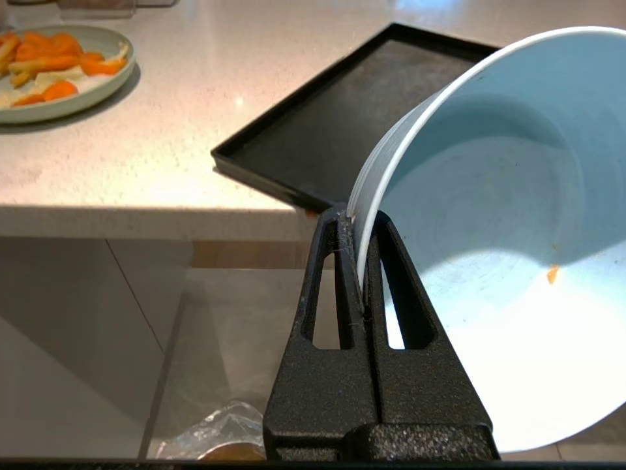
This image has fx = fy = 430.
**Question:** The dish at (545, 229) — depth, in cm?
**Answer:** 22.6 cm.

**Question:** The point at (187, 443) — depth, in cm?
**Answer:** 68.6 cm.

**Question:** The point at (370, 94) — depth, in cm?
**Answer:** 45.5 cm.

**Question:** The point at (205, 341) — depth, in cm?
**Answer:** 114.4 cm.

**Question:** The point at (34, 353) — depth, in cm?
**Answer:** 53.4 cm.

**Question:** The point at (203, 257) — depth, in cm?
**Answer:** 133.8 cm.

